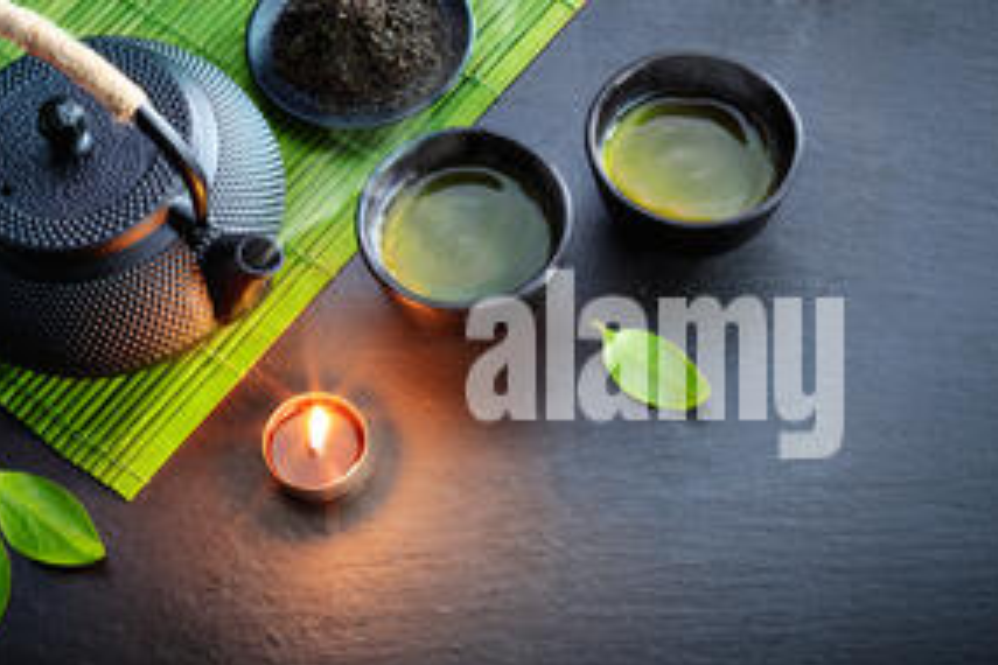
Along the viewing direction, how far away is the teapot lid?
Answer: About 65.8 cm
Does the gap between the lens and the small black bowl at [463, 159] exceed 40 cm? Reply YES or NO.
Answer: YES
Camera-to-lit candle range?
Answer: About 70.7 cm
